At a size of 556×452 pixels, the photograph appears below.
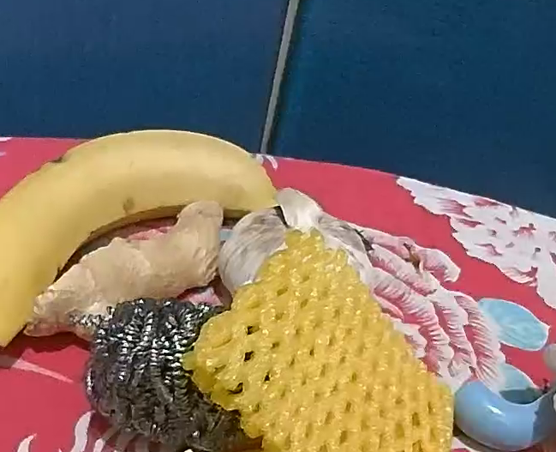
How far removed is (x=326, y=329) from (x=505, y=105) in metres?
0.414

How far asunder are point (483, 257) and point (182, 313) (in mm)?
186

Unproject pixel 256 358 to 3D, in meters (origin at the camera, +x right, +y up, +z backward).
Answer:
(-0.005, -0.030, -0.118)

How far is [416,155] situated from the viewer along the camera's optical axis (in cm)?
48.2

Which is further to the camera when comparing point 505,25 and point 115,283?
point 505,25

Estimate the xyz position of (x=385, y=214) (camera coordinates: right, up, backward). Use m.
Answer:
(0.055, 0.007, -0.270)

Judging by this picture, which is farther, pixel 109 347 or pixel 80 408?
pixel 80 408

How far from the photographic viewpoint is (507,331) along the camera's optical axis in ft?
0.720

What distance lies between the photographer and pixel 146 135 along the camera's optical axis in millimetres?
220

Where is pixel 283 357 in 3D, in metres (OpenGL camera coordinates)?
(0.001, -0.031, -0.122)

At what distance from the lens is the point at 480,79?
44.1 cm

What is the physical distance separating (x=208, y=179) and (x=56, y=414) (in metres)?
0.113

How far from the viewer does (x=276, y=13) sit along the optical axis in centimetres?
37.1

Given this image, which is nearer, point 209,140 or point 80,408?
point 80,408

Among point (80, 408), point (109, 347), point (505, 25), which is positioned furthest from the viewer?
point (505, 25)

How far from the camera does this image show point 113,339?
0.124m

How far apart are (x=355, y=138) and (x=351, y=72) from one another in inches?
2.51

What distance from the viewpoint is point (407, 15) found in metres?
0.392

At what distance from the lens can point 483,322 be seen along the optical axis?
0.719ft

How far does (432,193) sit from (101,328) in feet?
0.736

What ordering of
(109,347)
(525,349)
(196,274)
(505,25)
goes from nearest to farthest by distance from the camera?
(109,347)
(196,274)
(525,349)
(505,25)

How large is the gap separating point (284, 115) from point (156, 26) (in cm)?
12.8

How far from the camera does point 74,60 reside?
0.353 metres
